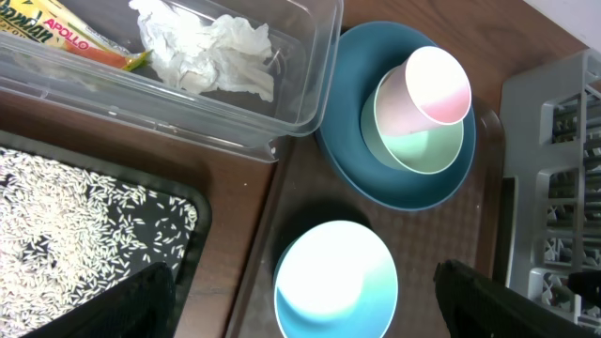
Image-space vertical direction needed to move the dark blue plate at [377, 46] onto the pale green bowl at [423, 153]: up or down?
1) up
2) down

2

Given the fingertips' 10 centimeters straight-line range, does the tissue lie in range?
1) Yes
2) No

2

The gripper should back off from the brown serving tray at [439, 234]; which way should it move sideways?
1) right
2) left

2

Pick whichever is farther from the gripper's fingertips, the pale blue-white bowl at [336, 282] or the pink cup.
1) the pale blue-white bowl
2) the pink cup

2

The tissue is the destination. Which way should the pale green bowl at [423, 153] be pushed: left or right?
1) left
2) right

1

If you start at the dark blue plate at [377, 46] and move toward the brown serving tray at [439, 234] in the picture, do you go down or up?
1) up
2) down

2

